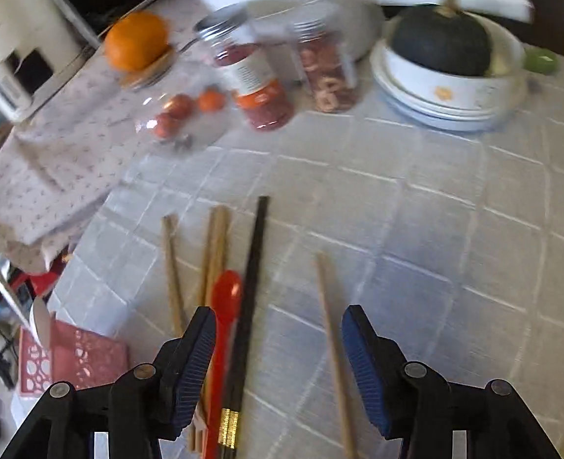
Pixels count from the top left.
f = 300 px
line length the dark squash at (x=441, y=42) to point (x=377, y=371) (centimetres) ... 25
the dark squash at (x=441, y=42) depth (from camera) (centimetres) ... 19
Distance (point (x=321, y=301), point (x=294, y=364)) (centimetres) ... 5
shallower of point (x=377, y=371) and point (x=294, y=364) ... point (x=377, y=371)
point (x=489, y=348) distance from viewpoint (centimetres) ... 17
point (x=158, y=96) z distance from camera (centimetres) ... 32
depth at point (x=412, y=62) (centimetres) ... 22
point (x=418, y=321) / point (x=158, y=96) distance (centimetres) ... 36
